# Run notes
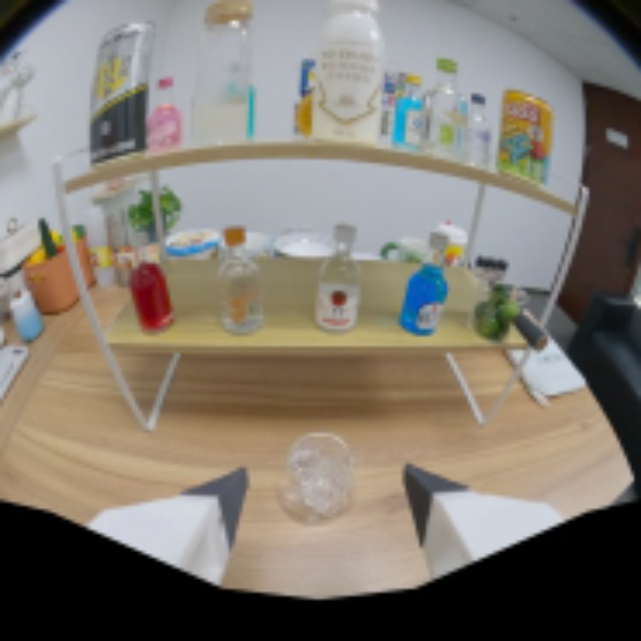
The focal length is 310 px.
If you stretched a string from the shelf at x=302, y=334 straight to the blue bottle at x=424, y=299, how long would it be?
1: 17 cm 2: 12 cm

2

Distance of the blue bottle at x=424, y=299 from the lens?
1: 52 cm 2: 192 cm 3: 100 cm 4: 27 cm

4

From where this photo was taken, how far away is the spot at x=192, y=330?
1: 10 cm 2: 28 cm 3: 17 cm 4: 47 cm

2

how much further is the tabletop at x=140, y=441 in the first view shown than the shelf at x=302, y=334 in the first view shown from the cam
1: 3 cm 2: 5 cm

2

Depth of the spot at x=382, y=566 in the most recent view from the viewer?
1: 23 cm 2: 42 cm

1

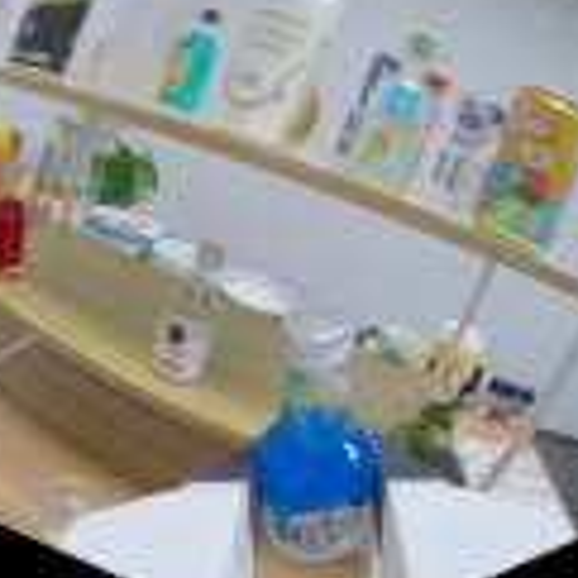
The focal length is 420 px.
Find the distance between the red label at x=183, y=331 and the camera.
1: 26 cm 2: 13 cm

1

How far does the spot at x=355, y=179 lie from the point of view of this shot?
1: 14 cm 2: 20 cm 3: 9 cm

2

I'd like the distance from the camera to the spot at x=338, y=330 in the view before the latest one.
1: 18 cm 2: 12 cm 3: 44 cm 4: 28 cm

4

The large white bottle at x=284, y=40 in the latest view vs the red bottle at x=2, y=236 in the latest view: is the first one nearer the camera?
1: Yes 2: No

1

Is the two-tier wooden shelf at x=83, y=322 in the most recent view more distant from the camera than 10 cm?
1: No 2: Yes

2

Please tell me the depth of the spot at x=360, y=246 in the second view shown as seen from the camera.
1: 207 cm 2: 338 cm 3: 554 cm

1

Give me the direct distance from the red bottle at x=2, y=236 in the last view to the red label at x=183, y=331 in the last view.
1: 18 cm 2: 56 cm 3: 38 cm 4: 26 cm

1

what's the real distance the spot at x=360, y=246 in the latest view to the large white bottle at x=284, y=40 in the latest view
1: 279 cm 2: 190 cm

2

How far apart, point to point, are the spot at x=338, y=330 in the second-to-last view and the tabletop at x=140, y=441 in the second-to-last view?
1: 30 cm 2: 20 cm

1

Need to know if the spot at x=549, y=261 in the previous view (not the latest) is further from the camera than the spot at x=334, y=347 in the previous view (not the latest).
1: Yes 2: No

1

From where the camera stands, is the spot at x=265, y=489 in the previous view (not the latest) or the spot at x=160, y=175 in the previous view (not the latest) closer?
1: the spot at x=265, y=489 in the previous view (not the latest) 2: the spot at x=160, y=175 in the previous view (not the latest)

1

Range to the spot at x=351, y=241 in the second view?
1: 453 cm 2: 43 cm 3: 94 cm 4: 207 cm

4

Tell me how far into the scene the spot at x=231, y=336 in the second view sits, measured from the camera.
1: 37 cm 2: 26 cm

1

